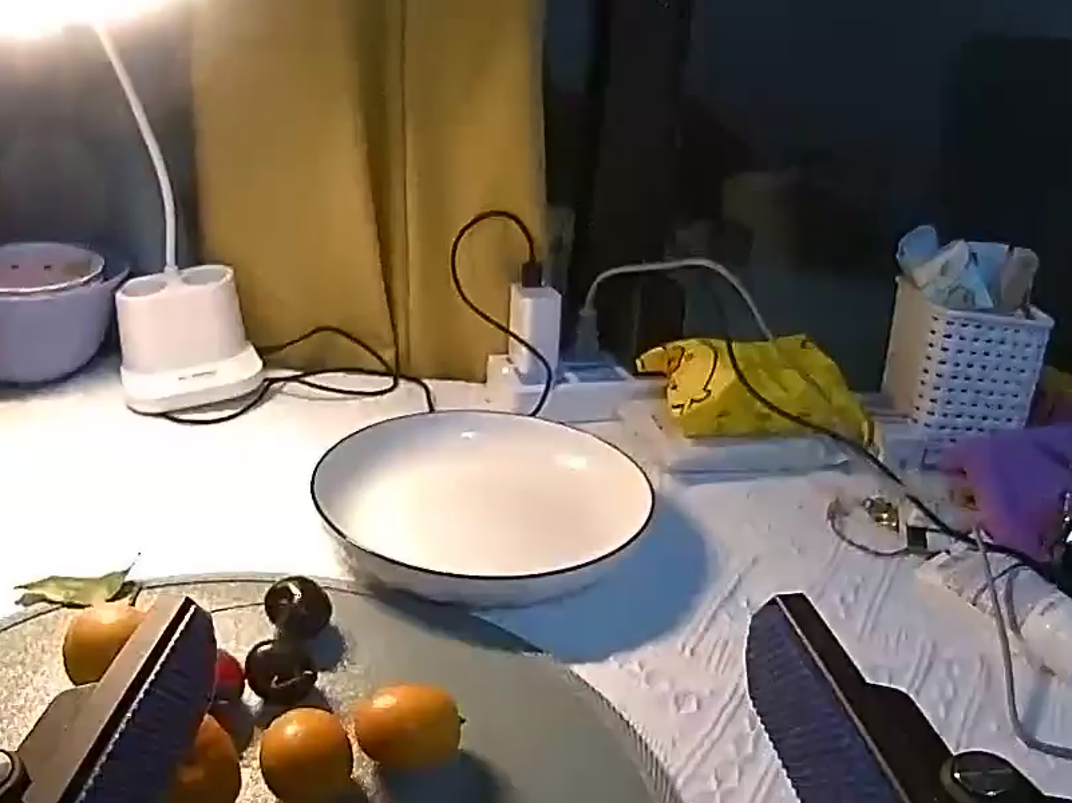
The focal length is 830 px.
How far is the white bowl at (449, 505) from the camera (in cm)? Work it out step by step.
Actual size ≈ 17.3 cm
Edges: (316, 507), (653, 507)
Size in the image = 653 − 316 = 337 px
Distance = focal length × actual size / size in the image = 830 × 17.3 / 337 = 42.6 cm
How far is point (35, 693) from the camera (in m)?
0.28
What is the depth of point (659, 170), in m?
0.63
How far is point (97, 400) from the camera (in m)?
0.54
